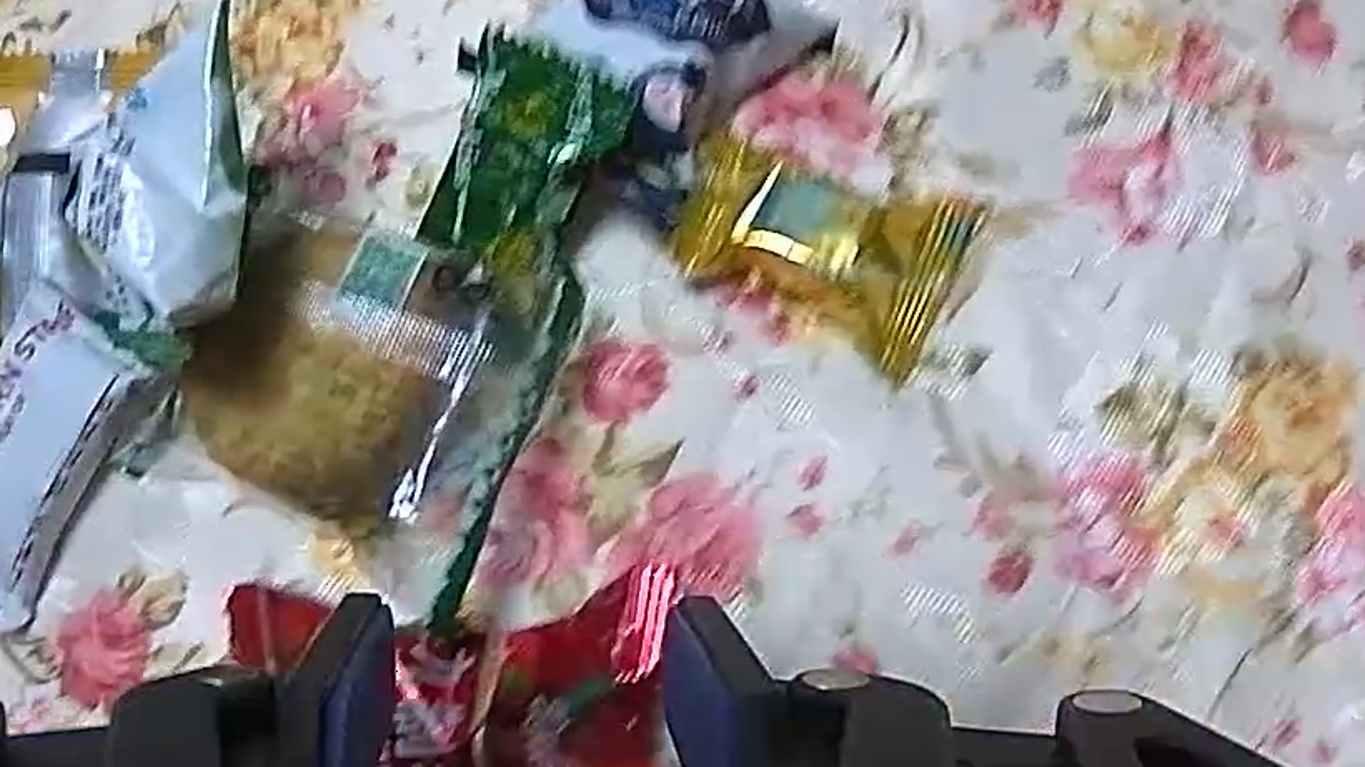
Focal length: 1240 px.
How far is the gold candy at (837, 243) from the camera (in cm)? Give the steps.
Real span ≈ 5.1 cm
Endpoints: (698, 176), (951, 299)
Apparent span = √((951 - 698)² + (299 - 176)²) = 281 px
Distance = focal length · real span / apparent span = 1240 · 5.1 / 281 = 22.5 cm
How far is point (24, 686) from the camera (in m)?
0.22
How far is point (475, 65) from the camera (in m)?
0.22
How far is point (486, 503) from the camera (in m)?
0.20
